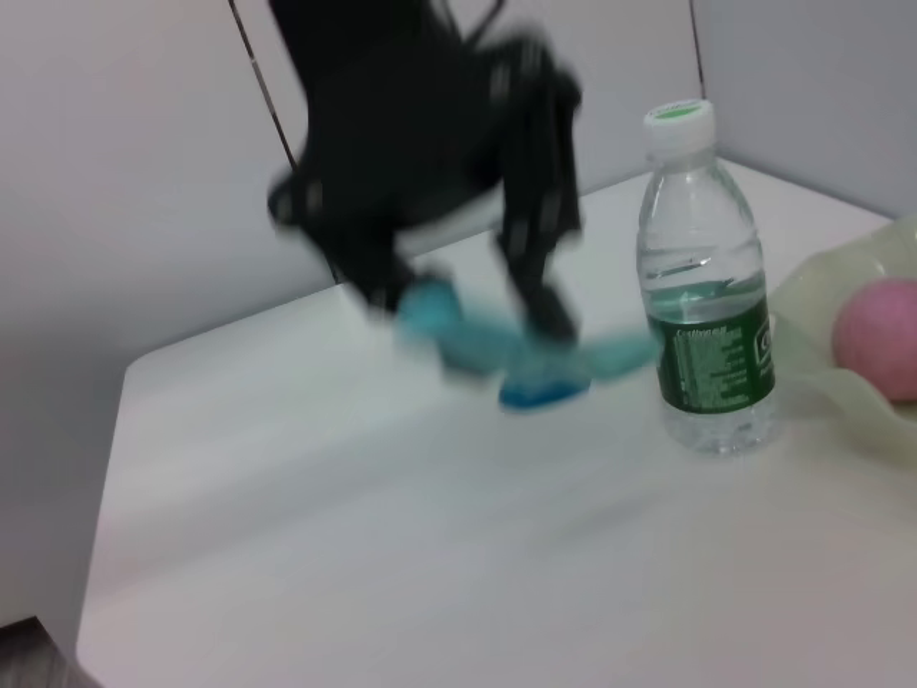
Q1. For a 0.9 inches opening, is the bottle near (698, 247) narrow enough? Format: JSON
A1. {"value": false}

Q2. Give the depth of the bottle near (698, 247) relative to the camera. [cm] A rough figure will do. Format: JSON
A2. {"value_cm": 41}

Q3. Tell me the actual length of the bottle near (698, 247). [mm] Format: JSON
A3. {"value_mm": 179}

